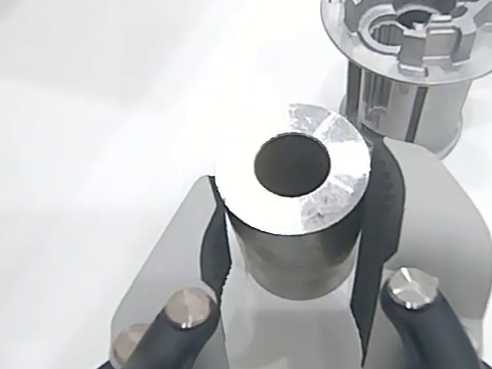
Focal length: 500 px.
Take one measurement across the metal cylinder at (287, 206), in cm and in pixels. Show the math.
Actual size ~ 3.1 cm
Edge pixels: (234, 226), (368, 177)
Size in the image = sqrt((368 - 234)**2 + (226 - 177)**2) = 143 px
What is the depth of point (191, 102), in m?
0.19
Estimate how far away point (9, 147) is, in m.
0.18
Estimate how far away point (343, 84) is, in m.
0.20
